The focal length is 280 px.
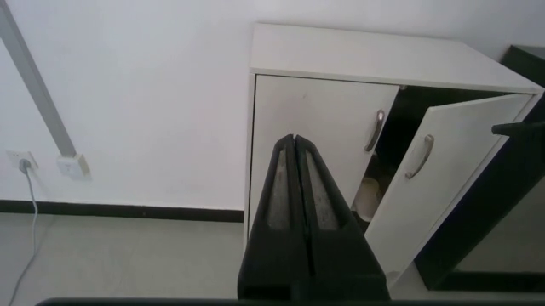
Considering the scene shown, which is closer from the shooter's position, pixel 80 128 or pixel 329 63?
pixel 329 63

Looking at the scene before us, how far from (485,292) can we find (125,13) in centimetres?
96.7

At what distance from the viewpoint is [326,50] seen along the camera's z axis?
35.7cm

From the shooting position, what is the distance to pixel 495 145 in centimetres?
37.5

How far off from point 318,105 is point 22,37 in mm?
488

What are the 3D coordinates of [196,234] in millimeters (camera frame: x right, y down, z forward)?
(-189, 194, 705)

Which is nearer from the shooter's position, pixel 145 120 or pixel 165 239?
pixel 145 120

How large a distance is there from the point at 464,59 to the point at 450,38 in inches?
4.46

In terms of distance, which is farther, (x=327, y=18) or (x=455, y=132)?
(x=327, y=18)

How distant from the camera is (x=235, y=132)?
1.857ft

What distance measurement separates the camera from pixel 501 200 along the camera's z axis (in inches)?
18.28

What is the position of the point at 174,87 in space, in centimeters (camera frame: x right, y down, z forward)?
(-17.5, -12.5, 50.4)

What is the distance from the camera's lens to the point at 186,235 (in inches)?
27.53

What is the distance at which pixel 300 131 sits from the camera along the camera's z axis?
34.2 centimetres

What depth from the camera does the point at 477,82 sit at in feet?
1.043

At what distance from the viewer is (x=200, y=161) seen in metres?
0.612

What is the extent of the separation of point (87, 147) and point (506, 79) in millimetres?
717

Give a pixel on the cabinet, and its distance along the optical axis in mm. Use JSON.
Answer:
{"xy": [341, 59], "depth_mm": 333}
